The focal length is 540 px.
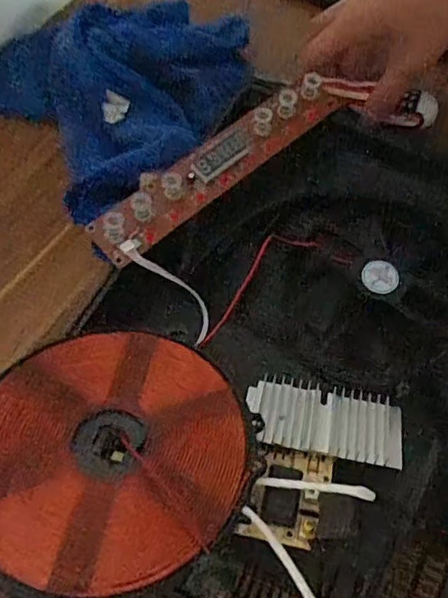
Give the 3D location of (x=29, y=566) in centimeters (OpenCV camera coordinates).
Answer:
(-9.1, 12.6, 26.4)

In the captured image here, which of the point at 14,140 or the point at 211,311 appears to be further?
the point at 14,140

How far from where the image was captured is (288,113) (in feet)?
1.321

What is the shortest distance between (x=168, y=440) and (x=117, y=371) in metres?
0.055

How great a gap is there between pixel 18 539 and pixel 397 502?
22.0cm

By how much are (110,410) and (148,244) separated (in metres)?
0.113

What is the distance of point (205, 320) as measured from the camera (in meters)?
0.379

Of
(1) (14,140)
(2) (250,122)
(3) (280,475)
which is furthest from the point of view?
(1) (14,140)

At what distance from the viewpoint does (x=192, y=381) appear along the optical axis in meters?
0.333

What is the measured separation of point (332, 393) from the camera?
355 mm

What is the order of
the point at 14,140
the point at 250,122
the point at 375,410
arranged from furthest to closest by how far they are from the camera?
the point at 14,140
the point at 250,122
the point at 375,410

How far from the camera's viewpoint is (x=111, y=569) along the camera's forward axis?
266mm

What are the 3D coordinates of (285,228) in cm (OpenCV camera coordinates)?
(4.4, -5.0, 38.3)

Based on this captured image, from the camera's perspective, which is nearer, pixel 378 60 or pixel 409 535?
pixel 409 535

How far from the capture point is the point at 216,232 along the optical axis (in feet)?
1.245

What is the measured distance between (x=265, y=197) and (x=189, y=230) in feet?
0.197

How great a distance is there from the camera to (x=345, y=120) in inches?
16.28

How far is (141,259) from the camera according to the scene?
1.195ft

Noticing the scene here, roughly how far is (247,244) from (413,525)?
0.690ft

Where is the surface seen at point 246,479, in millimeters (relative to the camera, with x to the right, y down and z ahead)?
(12, 99, 299)

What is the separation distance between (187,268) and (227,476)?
147mm

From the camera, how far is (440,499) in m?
0.339
